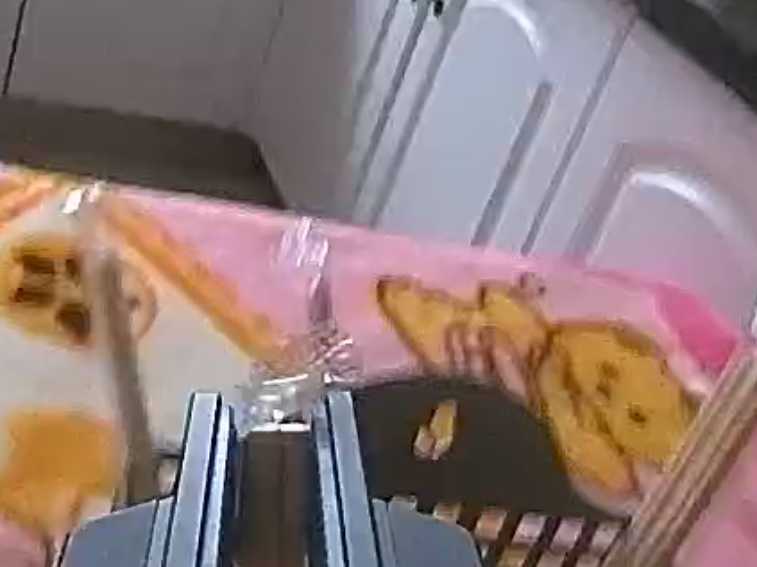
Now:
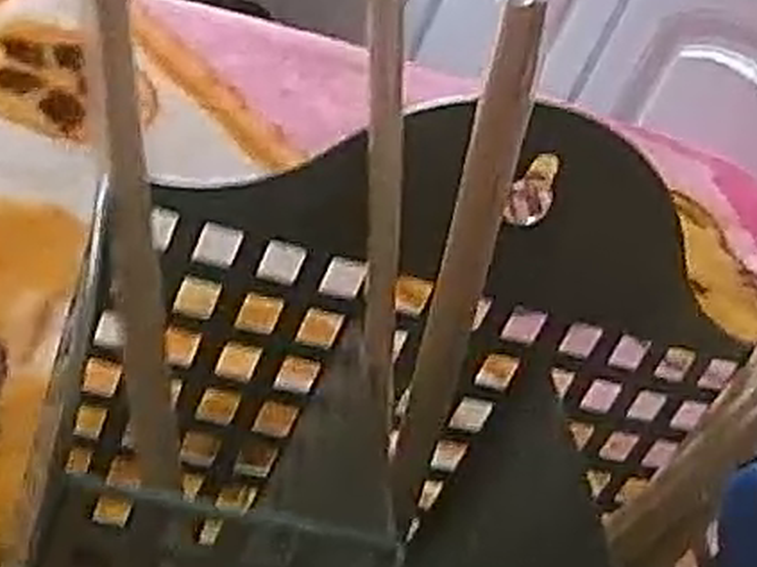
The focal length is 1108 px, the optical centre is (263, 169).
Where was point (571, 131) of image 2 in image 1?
[465, 385]
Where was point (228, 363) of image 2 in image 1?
hidden
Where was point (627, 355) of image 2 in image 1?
[528, 529]
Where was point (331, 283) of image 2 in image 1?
hidden
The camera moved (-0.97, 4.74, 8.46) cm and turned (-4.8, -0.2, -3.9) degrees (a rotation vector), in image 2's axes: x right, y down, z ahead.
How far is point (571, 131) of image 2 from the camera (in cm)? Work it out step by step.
In image 1: (465, 385)
Lens distortion: too large to triangulate
Depth ≈ 22.5 cm
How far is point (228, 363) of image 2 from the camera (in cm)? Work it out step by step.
In image 1: hidden, so can't triangulate
Depth ≈ 25.9 cm
